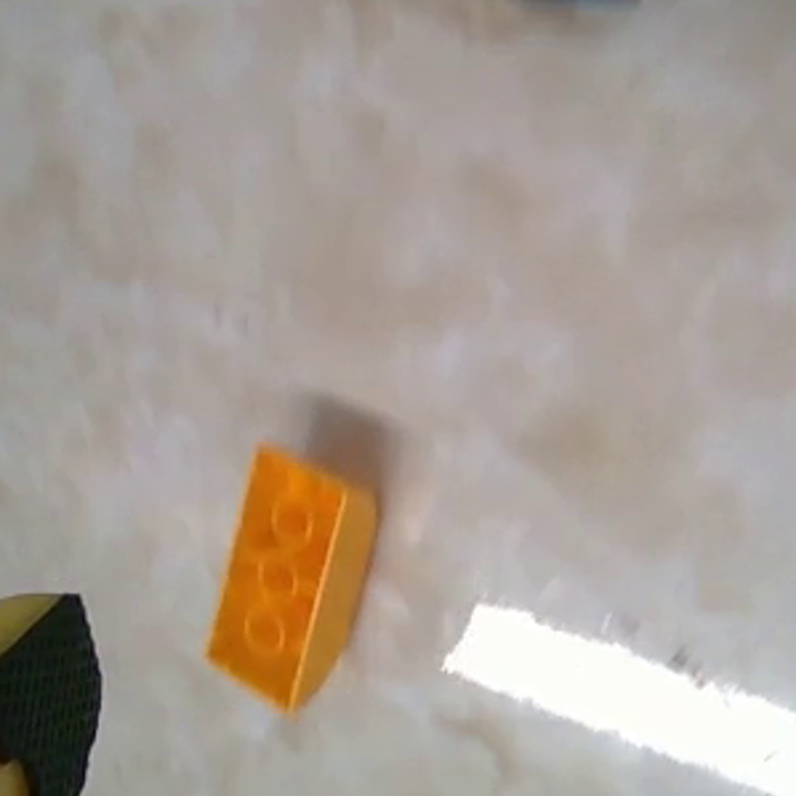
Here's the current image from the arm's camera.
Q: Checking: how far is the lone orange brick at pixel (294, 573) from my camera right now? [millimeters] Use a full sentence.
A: From the lens, the lone orange brick at pixel (294, 573) is about 273 millimeters away.
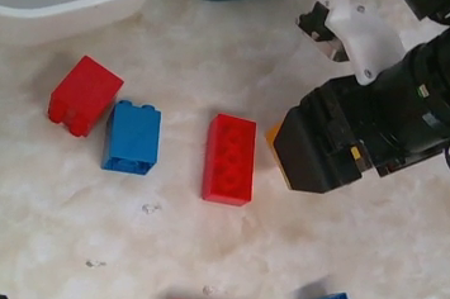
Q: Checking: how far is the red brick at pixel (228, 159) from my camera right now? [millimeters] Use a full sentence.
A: From the lens, the red brick at pixel (228, 159) is about 369 millimeters away.
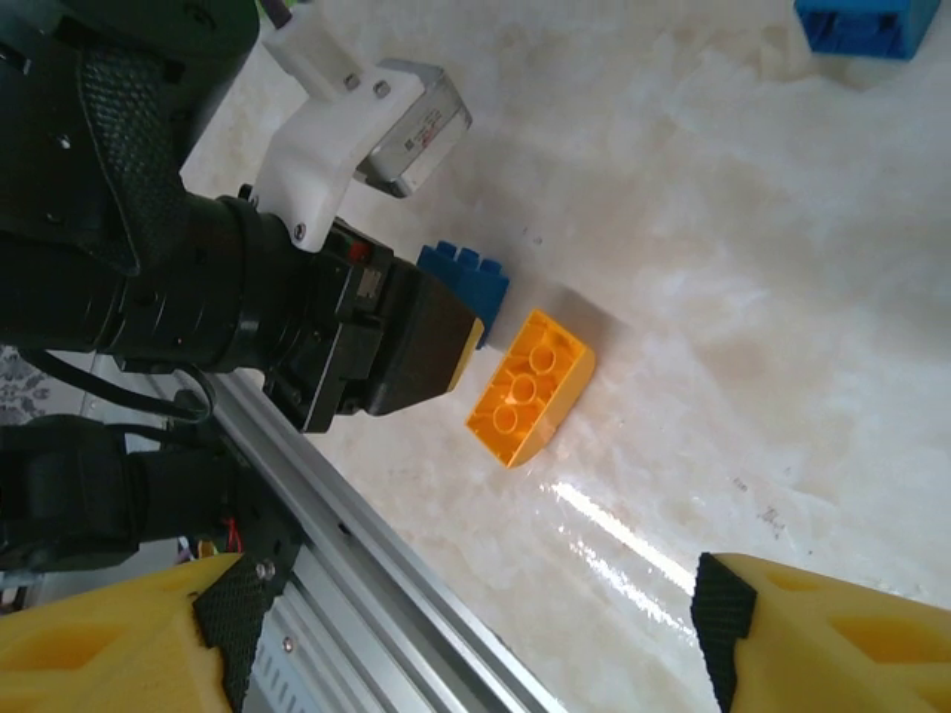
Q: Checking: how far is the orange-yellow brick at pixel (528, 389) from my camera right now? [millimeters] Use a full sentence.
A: From the lens, the orange-yellow brick at pixel (528, 389) is about 256 millimeters away.
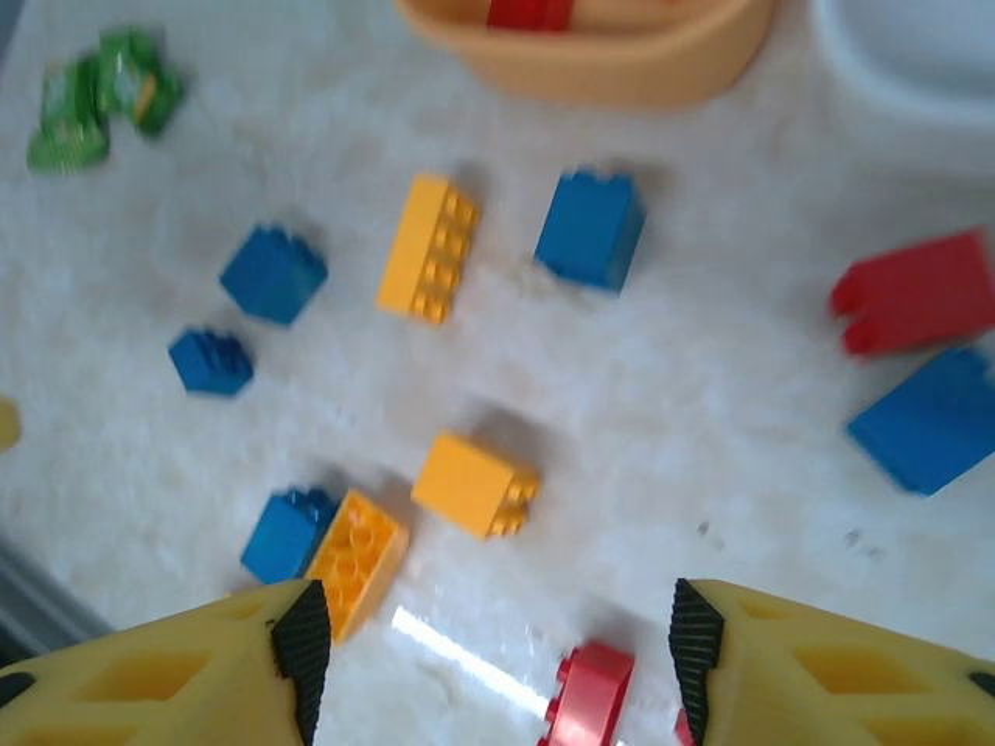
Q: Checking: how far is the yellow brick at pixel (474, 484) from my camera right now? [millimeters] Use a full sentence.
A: From the lens, the yellow brick at pixel (474, 484) is about 250 millimeters away.
